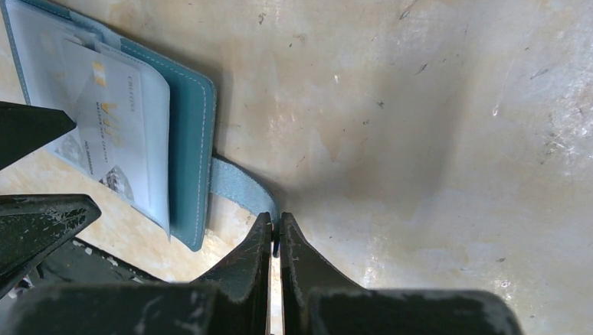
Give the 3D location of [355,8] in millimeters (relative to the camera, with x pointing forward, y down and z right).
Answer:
(109, -52, 19)

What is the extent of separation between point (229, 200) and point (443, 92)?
11.4 centimetres

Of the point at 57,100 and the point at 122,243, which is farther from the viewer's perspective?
the point at 122,243

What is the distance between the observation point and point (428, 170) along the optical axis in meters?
0.120

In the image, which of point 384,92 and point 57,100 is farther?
point 57,100

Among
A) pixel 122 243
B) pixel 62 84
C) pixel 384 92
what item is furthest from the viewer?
pixel 122 243

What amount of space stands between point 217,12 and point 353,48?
0.190 feet

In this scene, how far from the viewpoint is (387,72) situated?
0.113 meters

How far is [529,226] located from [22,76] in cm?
27.1

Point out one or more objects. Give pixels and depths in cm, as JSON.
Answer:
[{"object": "holder", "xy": [191, 132], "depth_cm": 15.5}]

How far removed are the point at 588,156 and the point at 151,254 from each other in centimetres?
24.4

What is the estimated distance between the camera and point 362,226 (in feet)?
0.470

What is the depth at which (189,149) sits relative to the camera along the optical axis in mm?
161

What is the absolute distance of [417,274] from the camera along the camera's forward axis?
0.461 feet

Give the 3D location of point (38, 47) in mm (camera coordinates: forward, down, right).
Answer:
(178, -67, -143)

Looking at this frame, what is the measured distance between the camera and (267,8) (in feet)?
0.402

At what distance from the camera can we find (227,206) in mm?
178

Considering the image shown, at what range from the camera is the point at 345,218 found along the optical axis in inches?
5.73
